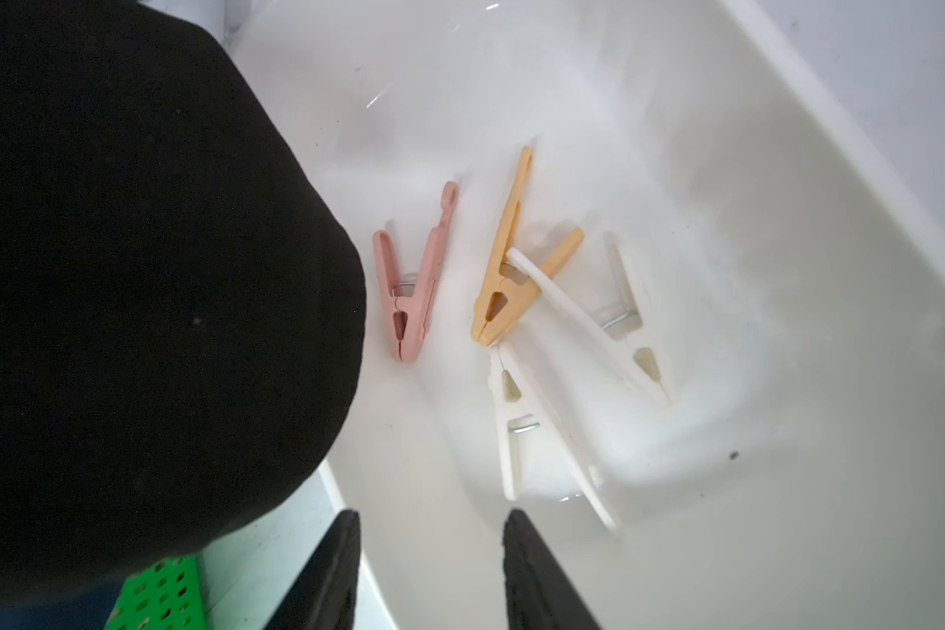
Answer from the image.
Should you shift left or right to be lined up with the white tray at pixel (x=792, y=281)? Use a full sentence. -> Compared with the jaws, the white tray at pixel (x=792, y=281) is off to the right.
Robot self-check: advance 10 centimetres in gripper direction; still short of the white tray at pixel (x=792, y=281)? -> no
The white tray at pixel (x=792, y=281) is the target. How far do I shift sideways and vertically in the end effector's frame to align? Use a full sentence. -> The in-plane displacement from the gripper axis to the white tray at pixel (x=792, y=281) amounts to 11.4 centimetres to the right and 4.1 centimetres up.
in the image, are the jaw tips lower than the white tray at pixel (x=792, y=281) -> Yes.
